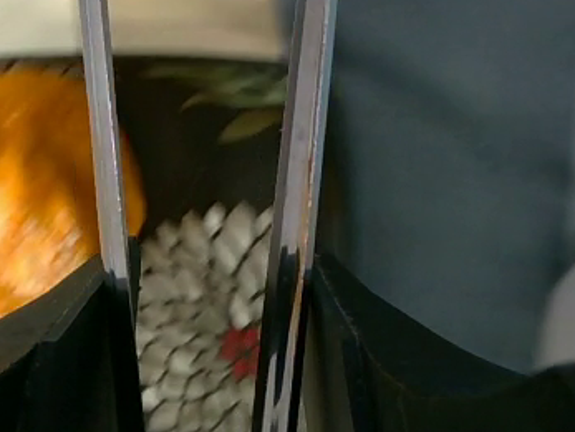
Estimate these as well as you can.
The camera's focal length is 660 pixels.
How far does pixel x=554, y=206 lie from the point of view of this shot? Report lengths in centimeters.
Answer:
~23.4 centimeters
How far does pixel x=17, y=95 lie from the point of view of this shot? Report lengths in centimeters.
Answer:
~25.5 centimeters
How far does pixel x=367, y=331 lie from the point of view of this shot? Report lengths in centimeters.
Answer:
~9.2 centimeters
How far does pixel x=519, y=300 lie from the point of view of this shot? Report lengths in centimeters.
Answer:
~24.9 centimeters
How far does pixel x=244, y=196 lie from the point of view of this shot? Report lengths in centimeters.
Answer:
~27.7 centimeters
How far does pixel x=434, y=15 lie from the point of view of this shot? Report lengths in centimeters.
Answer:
~22.7 centimeters
